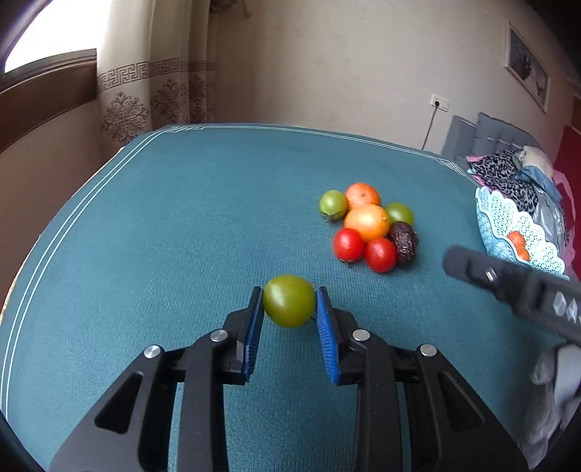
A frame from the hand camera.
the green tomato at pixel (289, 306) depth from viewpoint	11.0 cm.
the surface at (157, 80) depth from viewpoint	46.3 cm.
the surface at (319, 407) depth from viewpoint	10.0 cm.
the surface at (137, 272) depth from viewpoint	14.6 cm.
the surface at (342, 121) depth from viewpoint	128.6 cm.
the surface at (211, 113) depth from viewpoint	116.3 cm.
